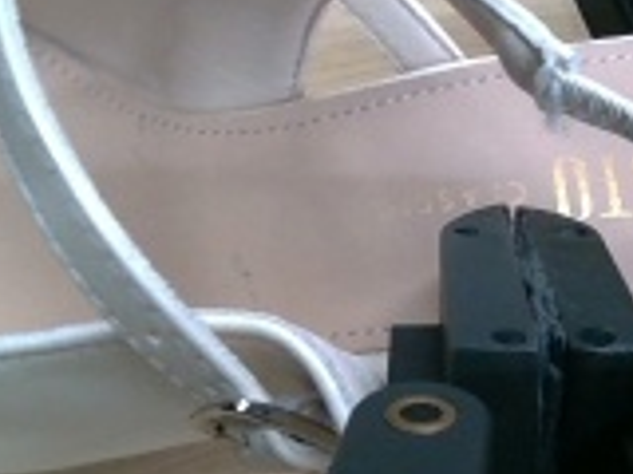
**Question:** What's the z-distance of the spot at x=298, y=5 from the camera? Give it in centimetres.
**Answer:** 14.1cm

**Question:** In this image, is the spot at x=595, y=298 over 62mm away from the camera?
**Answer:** Yes

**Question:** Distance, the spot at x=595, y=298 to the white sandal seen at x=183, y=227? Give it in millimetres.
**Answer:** 81mm

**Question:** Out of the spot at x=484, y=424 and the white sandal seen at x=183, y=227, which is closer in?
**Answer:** The spot at x=484, y=424

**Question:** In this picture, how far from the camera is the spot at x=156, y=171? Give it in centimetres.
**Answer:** 15.6cm

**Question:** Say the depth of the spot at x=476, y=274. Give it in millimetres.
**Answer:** 97mm

